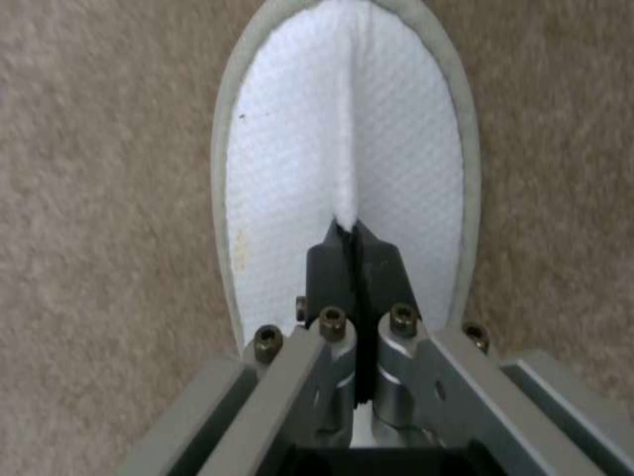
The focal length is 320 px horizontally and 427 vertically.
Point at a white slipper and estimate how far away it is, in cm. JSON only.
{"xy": [344, 118], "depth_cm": 13.0}
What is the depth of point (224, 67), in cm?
14.9
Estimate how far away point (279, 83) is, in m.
0.135
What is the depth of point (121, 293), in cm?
18.5
